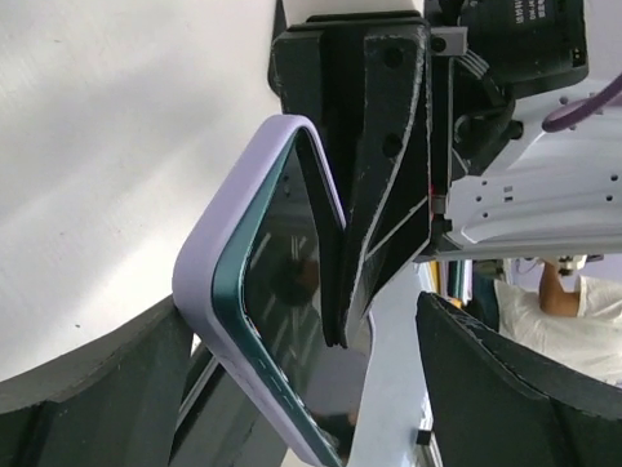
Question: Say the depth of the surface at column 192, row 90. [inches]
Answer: 15.5 in, roughly.

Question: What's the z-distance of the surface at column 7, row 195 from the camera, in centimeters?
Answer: The surface at column 7, row 195 sits about 25.5 cm away.

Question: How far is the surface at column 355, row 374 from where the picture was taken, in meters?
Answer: Close to 0.223 m.

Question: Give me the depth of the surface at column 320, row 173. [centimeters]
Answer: I'd estimate 16.7 cm.

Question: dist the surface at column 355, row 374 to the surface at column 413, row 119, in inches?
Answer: Roughly 4.4 in in a straight line.

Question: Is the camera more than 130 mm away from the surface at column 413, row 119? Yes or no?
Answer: yes

